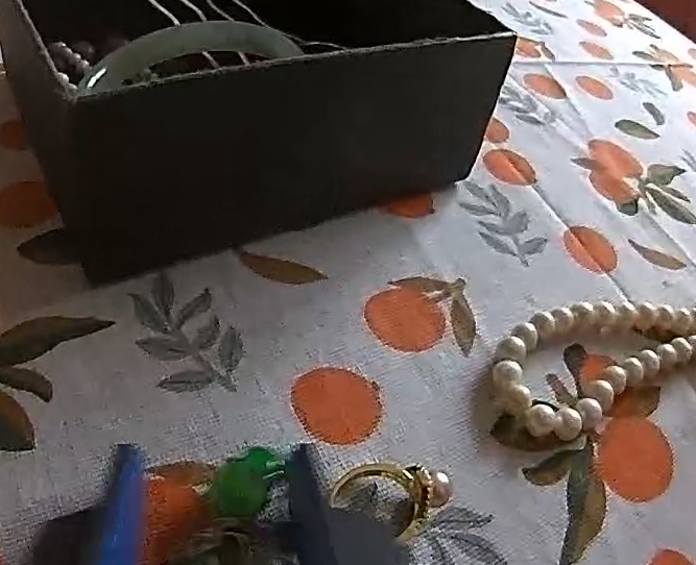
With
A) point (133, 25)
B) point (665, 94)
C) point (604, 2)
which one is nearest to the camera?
point (133, 25)

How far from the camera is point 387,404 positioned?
0.491 ft

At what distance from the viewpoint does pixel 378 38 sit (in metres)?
0.219

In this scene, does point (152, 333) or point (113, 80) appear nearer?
point (152, 333)

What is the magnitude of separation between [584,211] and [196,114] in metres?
0.148

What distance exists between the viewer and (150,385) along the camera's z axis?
139 mm

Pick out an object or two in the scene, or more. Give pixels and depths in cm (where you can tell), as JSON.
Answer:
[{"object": "small green ornament", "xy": [244, 483], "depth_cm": 12.0}, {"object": "green bangle", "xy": [187, 50]}, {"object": "gold ring", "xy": [390, 493]}, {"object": "black open box", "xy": [270, 139], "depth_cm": 14.9}]

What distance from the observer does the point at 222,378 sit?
145mm

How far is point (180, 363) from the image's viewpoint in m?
0.145

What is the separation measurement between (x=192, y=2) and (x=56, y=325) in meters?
0.146

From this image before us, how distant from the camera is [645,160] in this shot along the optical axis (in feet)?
0.842

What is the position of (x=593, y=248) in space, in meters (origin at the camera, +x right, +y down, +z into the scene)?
(0.083, -0.012, 0.206)

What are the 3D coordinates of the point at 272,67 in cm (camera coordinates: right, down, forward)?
(-1.5, -4.7, 13.3)

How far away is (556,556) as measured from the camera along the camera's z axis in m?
0.132

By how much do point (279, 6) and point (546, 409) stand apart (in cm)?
19.0

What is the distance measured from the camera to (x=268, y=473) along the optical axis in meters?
0.122

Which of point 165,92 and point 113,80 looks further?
point 113,80
